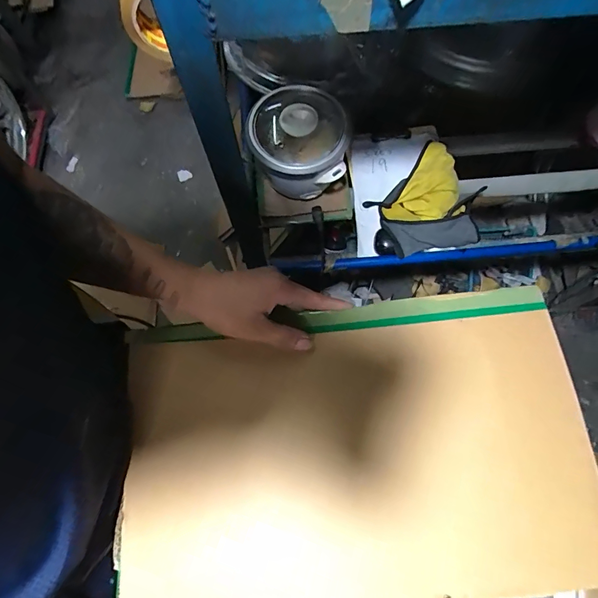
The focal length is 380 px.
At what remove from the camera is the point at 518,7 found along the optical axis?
1.121 feet

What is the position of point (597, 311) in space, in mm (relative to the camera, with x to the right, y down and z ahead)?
(1241, 52, 1559)

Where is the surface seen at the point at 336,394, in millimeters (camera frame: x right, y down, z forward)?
(37, 95, 370)

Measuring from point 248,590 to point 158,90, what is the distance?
2341 millimetres

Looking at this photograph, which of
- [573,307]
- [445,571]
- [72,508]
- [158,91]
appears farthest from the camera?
[158,91]

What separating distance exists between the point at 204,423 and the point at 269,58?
3.124 feet

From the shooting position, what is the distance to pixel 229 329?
0.364m

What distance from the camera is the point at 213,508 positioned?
0.345 meters

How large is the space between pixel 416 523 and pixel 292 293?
23.5cm

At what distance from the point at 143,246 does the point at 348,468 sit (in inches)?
11.56

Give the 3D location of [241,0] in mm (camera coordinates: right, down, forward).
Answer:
(-51, -268, 337)

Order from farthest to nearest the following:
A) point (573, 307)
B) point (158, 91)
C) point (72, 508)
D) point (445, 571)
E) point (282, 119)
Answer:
point (158, 91) > point (573, 307) > point (282, 119) > point (445, 571) > point (72, 508)

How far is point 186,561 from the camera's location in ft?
1.082

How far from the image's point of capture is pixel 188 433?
0.365m

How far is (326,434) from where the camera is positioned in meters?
0.356

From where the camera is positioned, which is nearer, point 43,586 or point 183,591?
point 43,586

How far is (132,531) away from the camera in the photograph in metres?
0.338

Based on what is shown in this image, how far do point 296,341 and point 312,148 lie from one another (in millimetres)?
511

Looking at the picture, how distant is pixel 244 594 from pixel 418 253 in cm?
69.6

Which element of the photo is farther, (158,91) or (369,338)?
(158,91)

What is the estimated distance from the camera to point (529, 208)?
1.622 metres

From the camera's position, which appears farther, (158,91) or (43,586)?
(158,91)

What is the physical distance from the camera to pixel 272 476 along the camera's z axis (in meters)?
0.349
